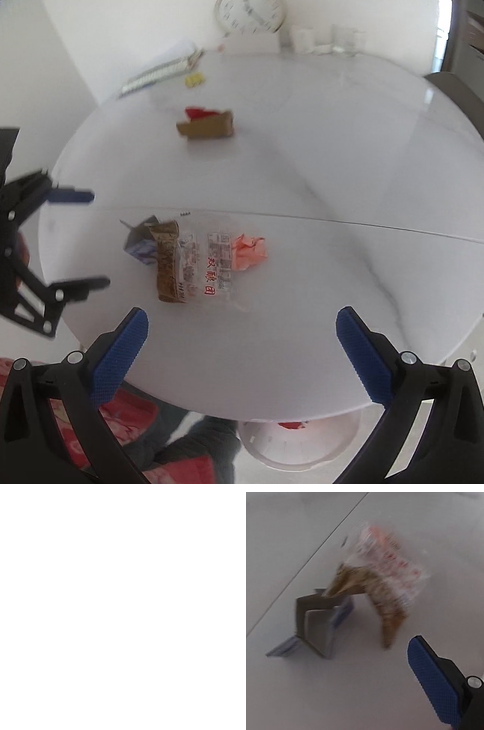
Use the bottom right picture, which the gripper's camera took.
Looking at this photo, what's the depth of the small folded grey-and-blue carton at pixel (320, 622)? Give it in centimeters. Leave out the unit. 16
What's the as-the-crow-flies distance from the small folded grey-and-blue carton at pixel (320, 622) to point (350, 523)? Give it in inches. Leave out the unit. 6
